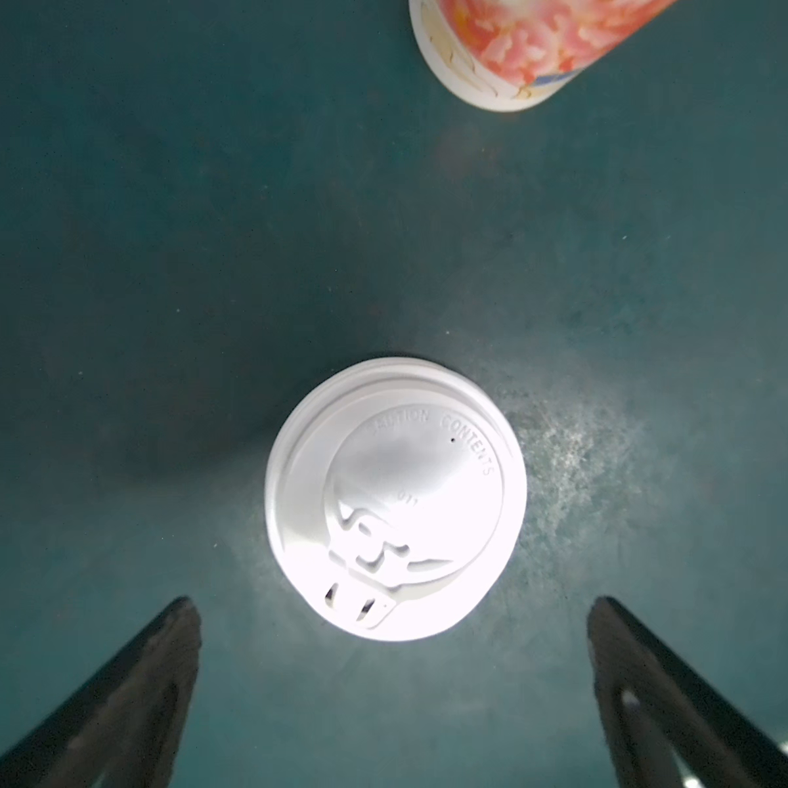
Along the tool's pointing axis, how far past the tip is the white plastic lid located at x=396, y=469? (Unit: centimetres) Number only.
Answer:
5.4
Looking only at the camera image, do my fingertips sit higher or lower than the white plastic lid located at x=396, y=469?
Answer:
lower
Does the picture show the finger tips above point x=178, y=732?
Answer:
yes
